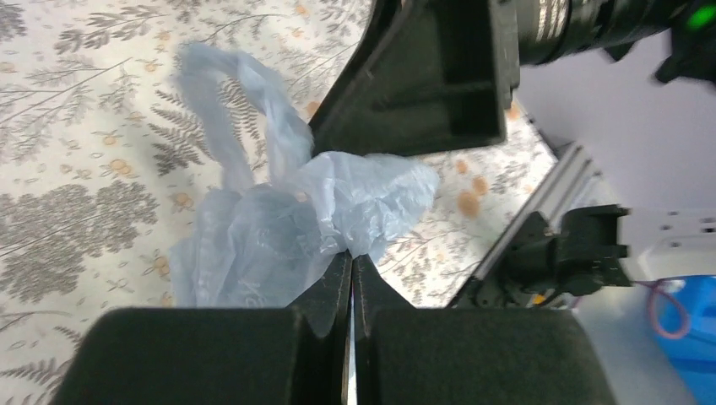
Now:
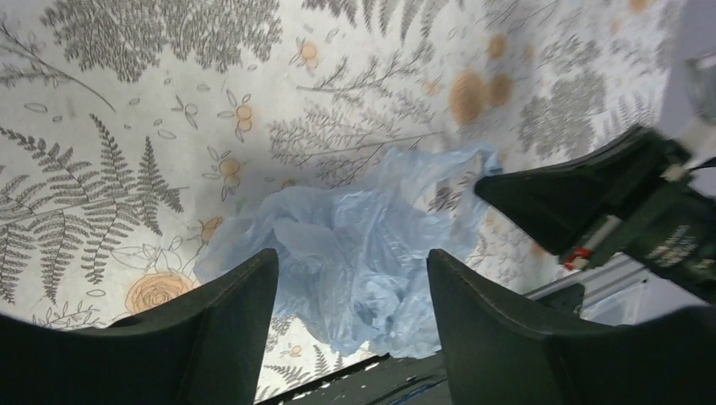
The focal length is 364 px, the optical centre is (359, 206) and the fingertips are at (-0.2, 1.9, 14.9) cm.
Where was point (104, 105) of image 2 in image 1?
[60, 316]
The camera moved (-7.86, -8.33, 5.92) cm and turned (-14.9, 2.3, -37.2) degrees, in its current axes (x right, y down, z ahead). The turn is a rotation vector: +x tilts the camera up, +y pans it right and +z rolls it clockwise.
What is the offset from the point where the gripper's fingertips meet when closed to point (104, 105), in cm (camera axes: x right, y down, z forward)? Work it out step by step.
Match in image 1: (60, 316)
Lens distortion: small
Corrected for the turn = (60, 316) rotated by (14.9, -2.3, 37.2) degrees = (52, 9)
Disparity in y = 9 - 105 = -96 px
Pixels from centre = 9 - 206 = -197 px
Depth = (focal length * move down - pixels from centre * move ahead) / disparity = (364 * (-8.33) - (-197) * 5.92) / (-96) = (-3032.12 - (-1166.24)) / (-96) = -1865.88 / (-96) = 19.4 cm
Right of the camera ~ -13.8 cm
Down from the camera ~ -5.5 cm
From the fingertips = (right, down, depth) - fingertips = (-13.8, -5.5, 19.4) - (-0.2, 1.9, 14.9) = (-13.6, -7.4, 4.5) cm
Is that point where the fingertips would close? no
